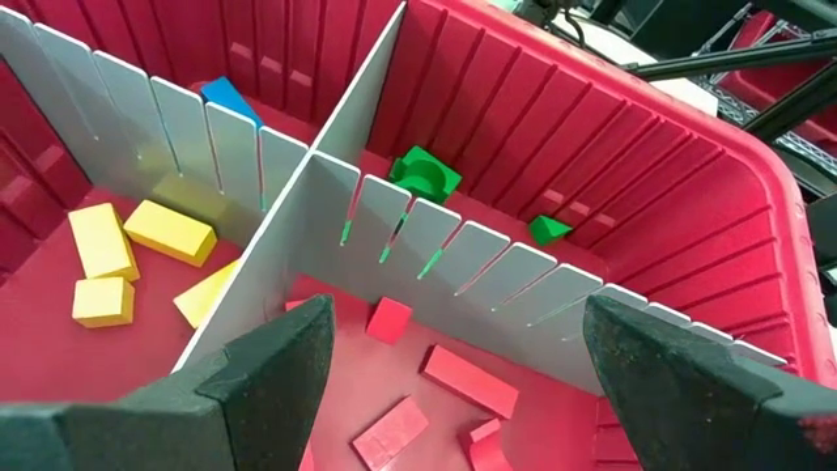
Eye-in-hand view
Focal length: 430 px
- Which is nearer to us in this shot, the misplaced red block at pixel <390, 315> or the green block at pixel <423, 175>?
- the misplaced red block
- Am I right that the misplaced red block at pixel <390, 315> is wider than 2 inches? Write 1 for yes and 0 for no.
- 0
